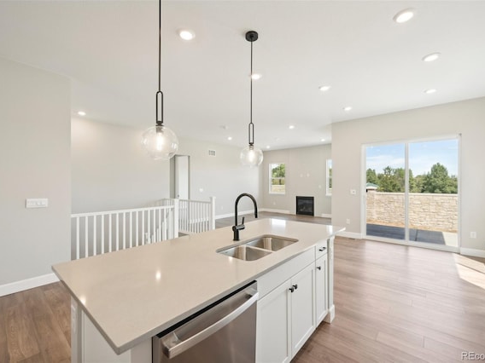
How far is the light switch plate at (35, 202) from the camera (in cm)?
283.0
